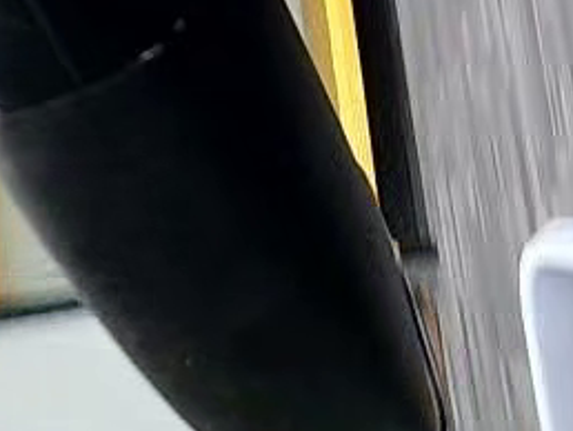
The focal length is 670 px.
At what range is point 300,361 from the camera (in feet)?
0.27

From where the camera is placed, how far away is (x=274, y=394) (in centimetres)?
8.4

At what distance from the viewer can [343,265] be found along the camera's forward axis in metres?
0.08

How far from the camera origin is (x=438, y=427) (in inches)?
3.88

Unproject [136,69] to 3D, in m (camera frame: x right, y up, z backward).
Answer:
(-0.013, 0.012, -0.057)

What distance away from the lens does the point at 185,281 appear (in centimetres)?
7.2

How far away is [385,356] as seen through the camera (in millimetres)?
85

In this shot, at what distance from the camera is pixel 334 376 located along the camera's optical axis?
0.276ft

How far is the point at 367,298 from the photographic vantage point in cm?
8.0

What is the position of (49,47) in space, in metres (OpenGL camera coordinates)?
(-0.019, 0.014, -0.055)

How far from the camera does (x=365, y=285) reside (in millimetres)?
79
